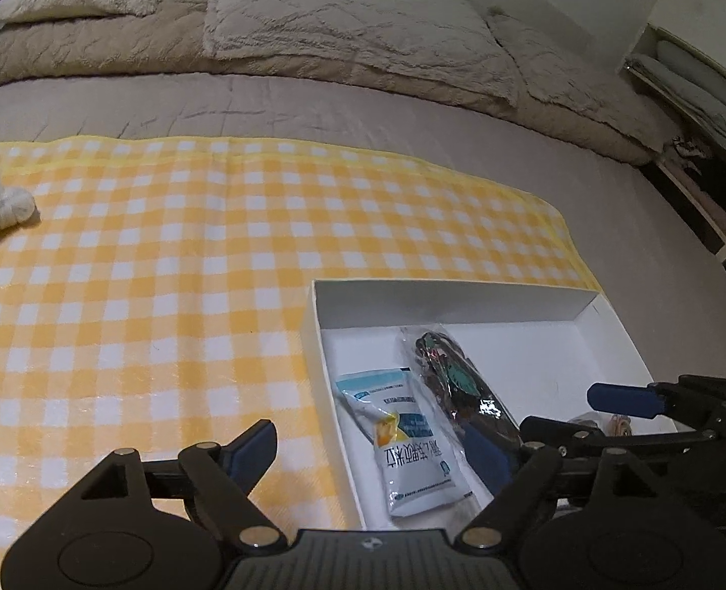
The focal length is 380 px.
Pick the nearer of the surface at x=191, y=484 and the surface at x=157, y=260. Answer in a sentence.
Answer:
It looks like the surface at x=191, y=484 is nearer.
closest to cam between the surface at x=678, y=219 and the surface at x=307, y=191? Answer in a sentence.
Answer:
That would be the surface at x=307, y=191.
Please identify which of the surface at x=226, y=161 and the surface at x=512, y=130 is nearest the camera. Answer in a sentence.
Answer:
The surface at x=226, y=161 is nearer the lens.
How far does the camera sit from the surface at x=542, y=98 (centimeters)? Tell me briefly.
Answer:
79.0 centimeters, roughly.
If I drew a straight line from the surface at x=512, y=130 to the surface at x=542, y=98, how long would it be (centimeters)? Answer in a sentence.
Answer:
I get 16.5 centimeters.
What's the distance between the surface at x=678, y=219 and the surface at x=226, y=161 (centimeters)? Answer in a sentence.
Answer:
The distance is about 130.1 centimeters.
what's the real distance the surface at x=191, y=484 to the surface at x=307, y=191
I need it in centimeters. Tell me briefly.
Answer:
Roughly 32.9 centimeters.
